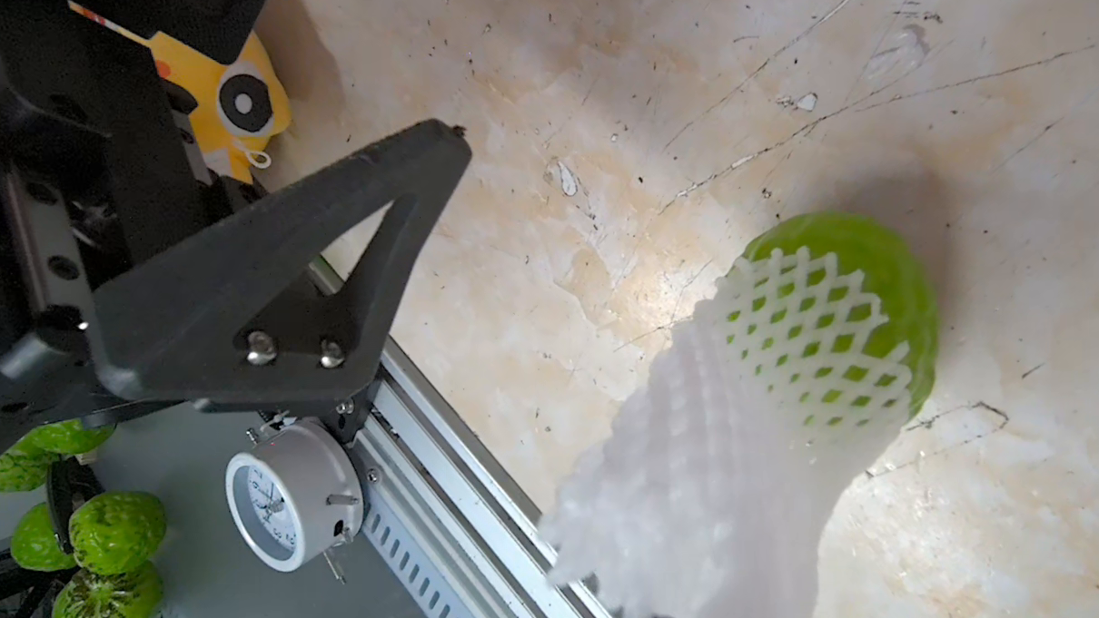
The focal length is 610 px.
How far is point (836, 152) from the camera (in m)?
0.234
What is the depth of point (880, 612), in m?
0.257
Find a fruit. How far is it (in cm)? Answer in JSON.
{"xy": [106, 607], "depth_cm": 59.2}
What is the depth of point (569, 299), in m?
0.312
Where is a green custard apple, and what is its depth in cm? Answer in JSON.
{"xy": [118, 524], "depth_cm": 56.2}
